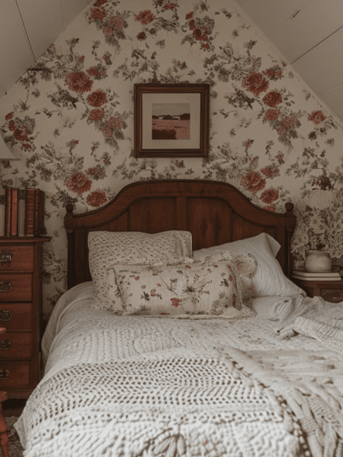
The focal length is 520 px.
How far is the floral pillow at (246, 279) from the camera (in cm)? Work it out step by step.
Edges: (234, 254), (246, 303)
True size ~ 25.7 cm
Apparent size = sqrt((246 - 234)**2 + (303 - 254)**2) = 50 px
Depth = focal length * true size / apparent size = 520 * 25.7 / 50 = 267.3 cm
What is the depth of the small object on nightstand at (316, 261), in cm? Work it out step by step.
Edges: (305, 261), (331, 261)
True size ~ 14.9 cm
Apparent size = 331 - 305 = 26 px
Depth = focal length * true size / apparent size = 520 * 14.9 / 26 = 298.0 cm
